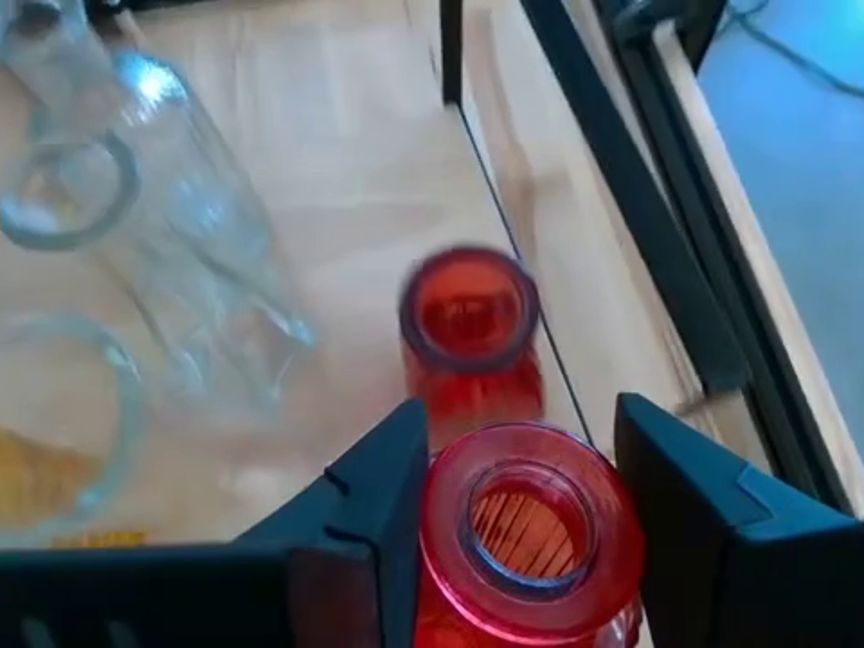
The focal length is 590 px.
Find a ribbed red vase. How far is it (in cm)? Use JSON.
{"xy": [470, 299], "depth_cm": 16.3}
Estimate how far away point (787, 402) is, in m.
0.286
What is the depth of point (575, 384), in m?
0.304
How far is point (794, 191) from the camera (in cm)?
133.5
